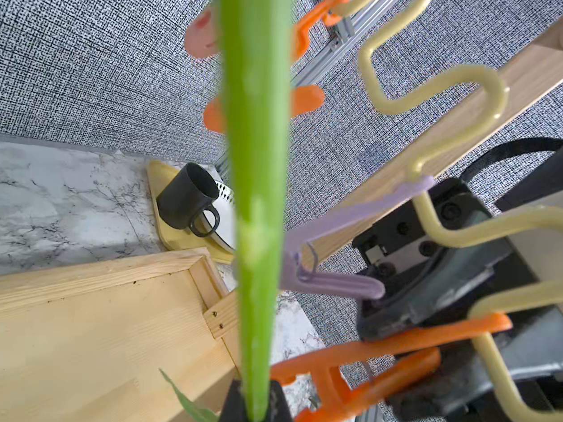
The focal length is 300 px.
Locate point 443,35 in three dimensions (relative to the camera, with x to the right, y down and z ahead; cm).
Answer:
(35.2, -36.4, 72.6)

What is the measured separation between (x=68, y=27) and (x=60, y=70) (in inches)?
2.35

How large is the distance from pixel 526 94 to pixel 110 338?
51.1cm

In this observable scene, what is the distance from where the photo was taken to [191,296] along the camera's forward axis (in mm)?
480

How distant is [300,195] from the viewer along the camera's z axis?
0.85 metres

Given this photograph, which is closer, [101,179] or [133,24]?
[133,24]

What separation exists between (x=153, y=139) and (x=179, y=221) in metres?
0.21

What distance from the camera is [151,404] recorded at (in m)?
0.33

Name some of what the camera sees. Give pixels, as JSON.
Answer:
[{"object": "peach rose stem", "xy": [257, 135]}]

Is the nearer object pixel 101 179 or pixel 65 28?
pixel 65 28

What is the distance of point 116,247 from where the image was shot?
421mm

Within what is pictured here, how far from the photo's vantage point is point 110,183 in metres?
0.48

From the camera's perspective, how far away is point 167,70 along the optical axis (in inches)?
20.68

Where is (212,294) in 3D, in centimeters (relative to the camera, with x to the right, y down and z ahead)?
(-11.9, 13.3, 49.4)

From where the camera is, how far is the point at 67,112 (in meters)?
0.44

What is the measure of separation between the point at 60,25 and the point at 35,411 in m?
0.41

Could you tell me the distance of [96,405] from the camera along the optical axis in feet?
0.94

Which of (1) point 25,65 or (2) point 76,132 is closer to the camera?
(1) point 25,65
